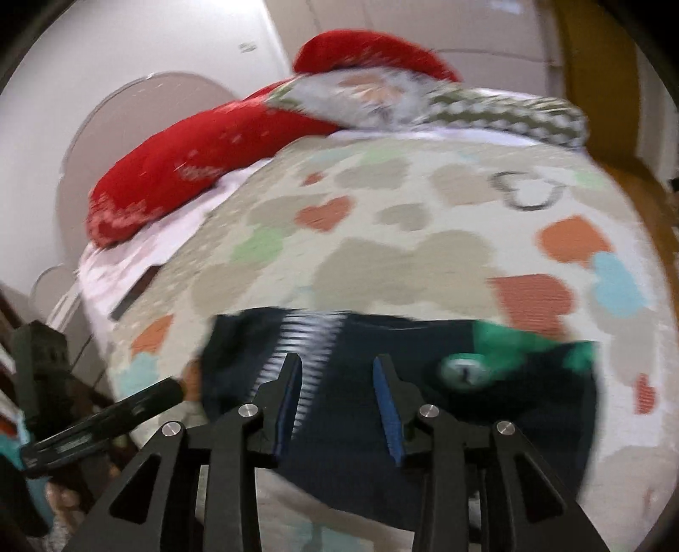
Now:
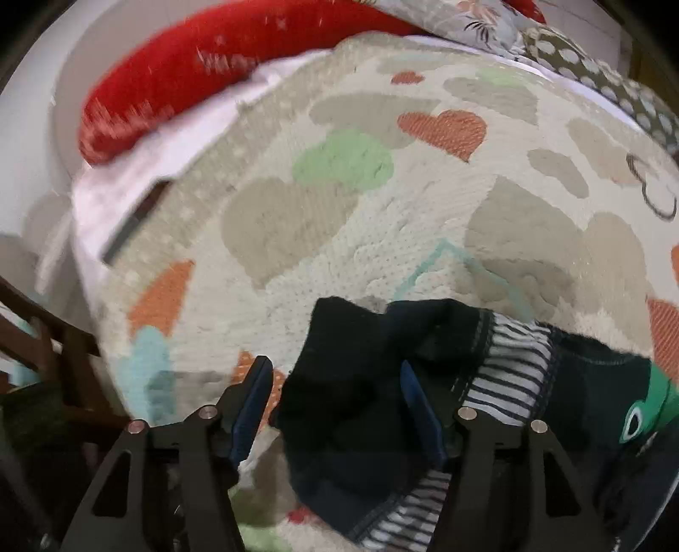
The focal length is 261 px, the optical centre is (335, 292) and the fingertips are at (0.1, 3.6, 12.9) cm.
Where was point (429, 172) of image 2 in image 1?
[302, 246]
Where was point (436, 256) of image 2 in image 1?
[292, 294]
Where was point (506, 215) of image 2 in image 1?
[345, 261]
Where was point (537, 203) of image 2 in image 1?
[371, 246]
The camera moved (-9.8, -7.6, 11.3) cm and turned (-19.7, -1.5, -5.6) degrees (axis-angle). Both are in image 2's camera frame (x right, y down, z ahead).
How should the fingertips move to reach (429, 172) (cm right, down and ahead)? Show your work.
In image 1: (302, 246)
Lens distortion: too large to triangulate
Estimated depth ~ 18.5 cm
Right of the camera ~ 7.6 cm
Down from the camera ~ -9.7 cm
From the fingertips = (right, down, depth) - fingertips = (7.6, -9.7, 18.5) - (0.1, 3.6, 12.9) = (7.5, -13.3, 5.6) cm
Is that point where the fingertips would close? no
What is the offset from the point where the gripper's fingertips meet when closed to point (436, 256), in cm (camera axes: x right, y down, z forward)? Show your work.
In image 1: (292, 294)
Lens distortion: small
Corrected for the turn = (292, 294) rotated by (19.7, 1.5, 5.6) degrees = (301, 197)
Shift in x = 301 - 436 = -135 px
Pixels from centre = 301 - 335 = -34 px
Depth = (focal length * move right - pixels from centre * move ahead) / shift = (261 * (-9.8) - (-34) * 11.3) / (-135) = (-2557.8 - (-384.2)) / (-135) = -2173.6 / (-135) = 16.1 cm
Right of the camera ~ 6.6 cm
Down from the camera ~ -2.4 cm
From the fingertips = (right, down, depth) - fingertips = (6.6, -2.4, 16.1) - (0.1, 3.6, 12.9) = (6.5, -6.0, 3.2) cm
Is that point where the fingertips would close? no
